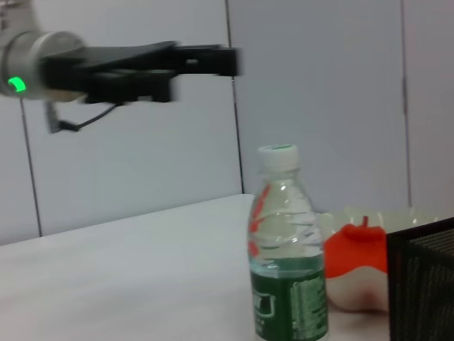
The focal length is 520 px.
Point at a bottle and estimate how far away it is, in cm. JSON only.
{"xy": [281, 259], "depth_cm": 40.5}
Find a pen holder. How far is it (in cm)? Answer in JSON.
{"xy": [424, 284], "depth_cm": 35.8}
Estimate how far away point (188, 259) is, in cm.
70.8
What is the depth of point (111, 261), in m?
0.734
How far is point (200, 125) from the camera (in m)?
1.008
